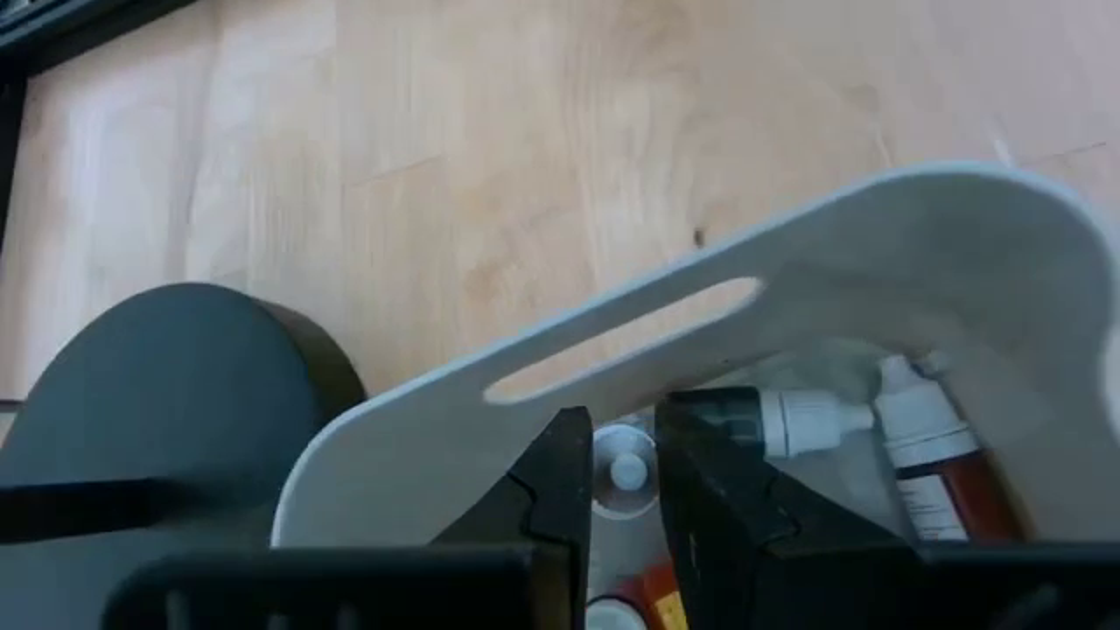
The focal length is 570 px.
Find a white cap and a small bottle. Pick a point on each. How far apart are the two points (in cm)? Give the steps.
White cap: pixel (811, 419), depth ≈ 13.4 cm
Small bottle: pixel (954, 499), depth ≈ 12.1 cm
Offset in the image plane ≈ 3.0 cm
Depth offset = 13.4 - 12.1 = 1.3 cm
Distance = √(offset in the image plane² + depth offset²) = √(3.0² + 1.3²) = 3.3 cm
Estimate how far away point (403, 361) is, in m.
0.195
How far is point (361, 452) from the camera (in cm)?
11.0
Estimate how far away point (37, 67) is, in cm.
31.1
